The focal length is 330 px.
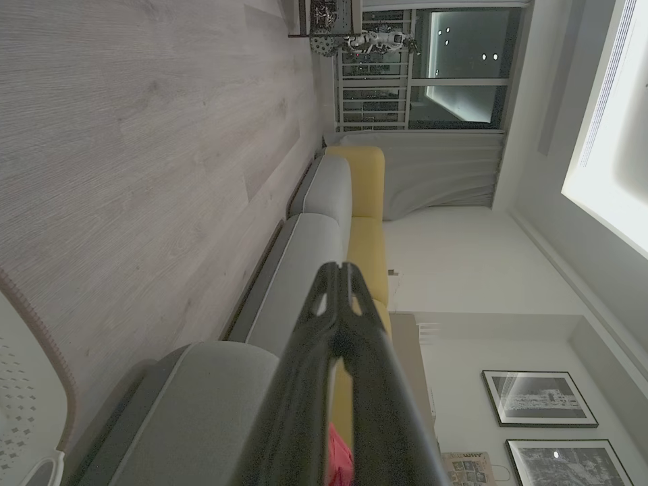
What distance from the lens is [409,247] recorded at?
3.39 m

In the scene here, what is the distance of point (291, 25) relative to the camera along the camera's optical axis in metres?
2.10

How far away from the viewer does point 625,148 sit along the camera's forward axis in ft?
8.28

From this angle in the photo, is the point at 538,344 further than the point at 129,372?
Yes

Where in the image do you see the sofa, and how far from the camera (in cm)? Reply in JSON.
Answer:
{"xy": [322, 223], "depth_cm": 186.6}

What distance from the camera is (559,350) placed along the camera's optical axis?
8.330 ft

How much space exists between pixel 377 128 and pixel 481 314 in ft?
8.11

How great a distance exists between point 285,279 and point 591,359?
247.3 cm

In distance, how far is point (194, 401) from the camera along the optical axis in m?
0.64

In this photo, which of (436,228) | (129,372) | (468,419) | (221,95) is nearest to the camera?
(129,372)

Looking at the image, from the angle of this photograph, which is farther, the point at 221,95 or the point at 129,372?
the point at 221,95

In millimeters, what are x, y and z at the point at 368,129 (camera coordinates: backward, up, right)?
(-3929, 1375, 530)

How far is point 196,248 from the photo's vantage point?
1.02 m

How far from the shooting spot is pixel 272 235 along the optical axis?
5.987 ft

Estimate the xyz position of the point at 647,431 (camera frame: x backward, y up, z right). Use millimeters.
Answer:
(-1820, -1167, 1978)

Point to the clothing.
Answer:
[340, 466]

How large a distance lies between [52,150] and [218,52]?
0.75 m

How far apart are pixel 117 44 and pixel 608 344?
309.8 cm

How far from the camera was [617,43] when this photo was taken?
7.843ft
